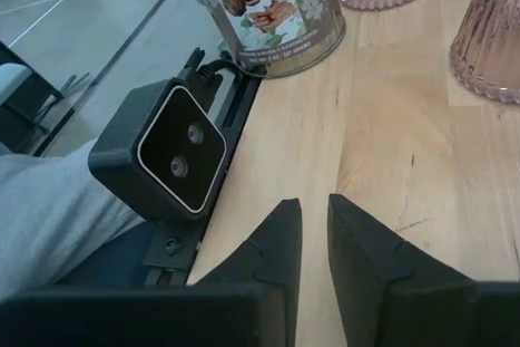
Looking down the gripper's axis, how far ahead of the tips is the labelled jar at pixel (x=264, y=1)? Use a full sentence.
To be level with the labelled jar at pixel (x=264, y=1), the gripper must still advance 0.107 meters.
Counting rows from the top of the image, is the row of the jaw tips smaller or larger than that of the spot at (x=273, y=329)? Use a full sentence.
The row number is smaller for the jaw tips.
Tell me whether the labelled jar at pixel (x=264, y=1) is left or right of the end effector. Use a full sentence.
The side of the gripper that the labelled jar at pixel (x=264, y=1) is on is the left.
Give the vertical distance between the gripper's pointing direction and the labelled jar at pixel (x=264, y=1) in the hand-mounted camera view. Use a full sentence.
The vertical component of the labelled jar at pixel (x=264, y=1)'s offset from the gripper axis, in the wrist image, is 0.060 meters up.
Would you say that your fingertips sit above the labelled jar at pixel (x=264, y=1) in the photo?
No.
